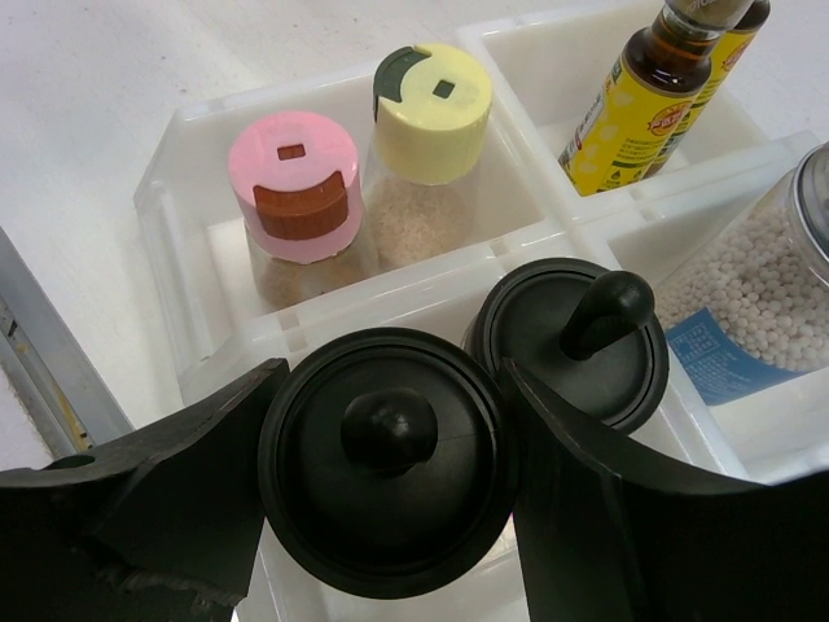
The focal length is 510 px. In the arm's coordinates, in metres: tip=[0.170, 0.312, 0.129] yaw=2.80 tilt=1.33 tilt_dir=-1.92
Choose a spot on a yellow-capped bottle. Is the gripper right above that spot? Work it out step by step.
Yellow-capped bottle: pixel (433, 90)
Where the gripper would land: (393, 375)
Gap right in the picture ≈ 0.012 m
Gap up in the picture ≈ 0.116 m
Picture right, in the arm's axes = (cos(yaw), sin(yaw)) = (cos(2.80), sin(2.80)) = (-0.942, 0.335)
Picture up, in the arm's axes = (-sin(yaw), cos(yaw)) = (-0.335, -0.942)
Move = gap right × picture right + gap up × picture up = 0.012 × (-0.942, 0.335) + 0.116 × (-0.335, -0.942) = (-0.050, -0.105) m
Goal = tip + move = (0.170, 0.312) + (-0.050, -0.105) = (0.120, 0.207) m
Length of the move = √((-0.050)² + (-0.105)²) = 0.116 m
Lined up (within 0.02 m)? 0.116 ≥ 0.02, so no
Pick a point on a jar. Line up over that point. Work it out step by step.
Jar: pixel (292, 165)
Where the gripper would land: (393, 375)
Gap right in the picture ≈ -0.038 m
Gap up in the picture ≈ 0.076 m
Picture right, in the arm's axes = (cos(yaw), sin(yaw)) = (cos(2.80), sin(2.80)) = (-0.942, 0.335)
Picture up, in the arm's axes = (-sin(yaw), cos(yaw)) = (-0.335, -0.942)
Move = gap right × picture right + gap up × picture up = -0.038 × (-0.942, 0.335) + 0.076 × (-0.335, -0.942) = (0.010, -0.084) m
Goal = tip + move = (0.170, 0.312) + (0.010, -0.084) = (0.180, 0.228) m
Length of the move = √(0.010² + (-0.084)²) = 0.085 m
Already lined up (within 0.02 m)? 0.085 ≥ 0.02, so no
